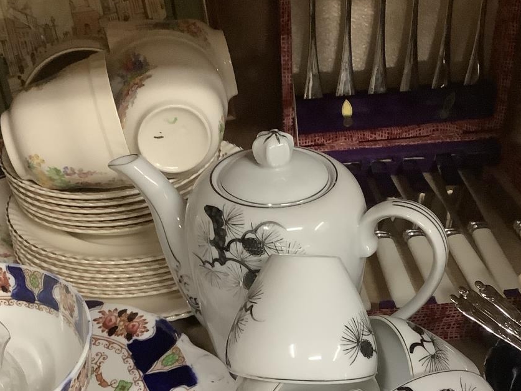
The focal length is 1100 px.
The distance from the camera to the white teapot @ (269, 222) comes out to 68.2 cm.
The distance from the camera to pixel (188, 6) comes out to 93.4 cm.
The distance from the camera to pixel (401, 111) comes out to 94.8 cm.
